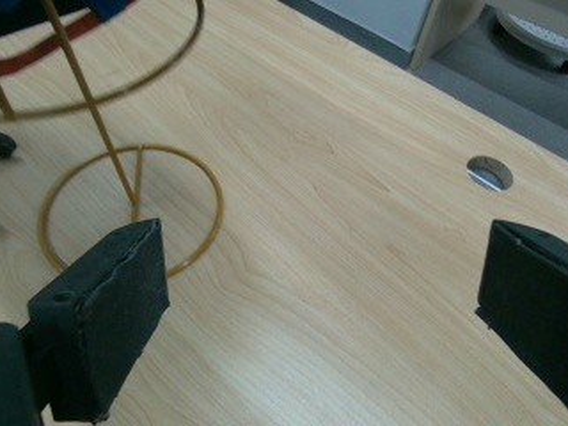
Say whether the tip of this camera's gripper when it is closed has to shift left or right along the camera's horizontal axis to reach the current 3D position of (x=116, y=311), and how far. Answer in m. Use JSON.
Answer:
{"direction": "left", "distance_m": 0.041}

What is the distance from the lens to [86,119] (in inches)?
16.30

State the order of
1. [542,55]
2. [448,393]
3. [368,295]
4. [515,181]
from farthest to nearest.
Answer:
[542,55]
[515,181]
[368,295]
[448,393]

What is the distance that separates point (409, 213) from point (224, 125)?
0.706 ft

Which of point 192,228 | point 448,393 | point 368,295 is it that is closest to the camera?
point 448,393

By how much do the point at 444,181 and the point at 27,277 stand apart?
15.29 inches

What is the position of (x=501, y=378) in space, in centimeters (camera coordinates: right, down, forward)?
(16.2, 12.4, 28.4)

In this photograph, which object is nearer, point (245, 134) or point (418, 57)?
point (245, 134)

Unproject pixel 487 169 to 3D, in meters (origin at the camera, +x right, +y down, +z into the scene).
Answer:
(0.219, -0.047, 0.411)

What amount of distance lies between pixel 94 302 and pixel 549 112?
179.5cm

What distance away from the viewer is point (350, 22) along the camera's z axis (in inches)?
62.70

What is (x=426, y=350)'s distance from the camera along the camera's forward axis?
0.960ft

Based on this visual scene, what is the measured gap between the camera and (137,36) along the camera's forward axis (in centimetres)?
51.2

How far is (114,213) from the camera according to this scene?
347 millimetres

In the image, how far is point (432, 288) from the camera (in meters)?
0.323

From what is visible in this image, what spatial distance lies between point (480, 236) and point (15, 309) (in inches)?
15.54

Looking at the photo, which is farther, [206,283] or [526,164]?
[526,164]

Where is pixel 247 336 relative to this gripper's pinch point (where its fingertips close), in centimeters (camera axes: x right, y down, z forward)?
(-3.7, 8.6, 17.8)

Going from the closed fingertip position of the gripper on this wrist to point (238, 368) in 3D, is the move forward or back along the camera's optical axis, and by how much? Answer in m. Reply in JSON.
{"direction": "forward", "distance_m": 0.164}

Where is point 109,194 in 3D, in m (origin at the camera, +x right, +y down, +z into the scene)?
(-0.162, -0.017, 0.358)

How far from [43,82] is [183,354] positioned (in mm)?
364

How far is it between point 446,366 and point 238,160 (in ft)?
0.854

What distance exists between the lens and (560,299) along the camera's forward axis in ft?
0.232

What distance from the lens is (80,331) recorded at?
0.202 ft

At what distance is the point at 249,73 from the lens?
48.0 cm

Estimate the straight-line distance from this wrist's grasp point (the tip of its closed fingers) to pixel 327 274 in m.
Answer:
0.219

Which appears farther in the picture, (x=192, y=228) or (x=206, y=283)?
(x=192, y=228)
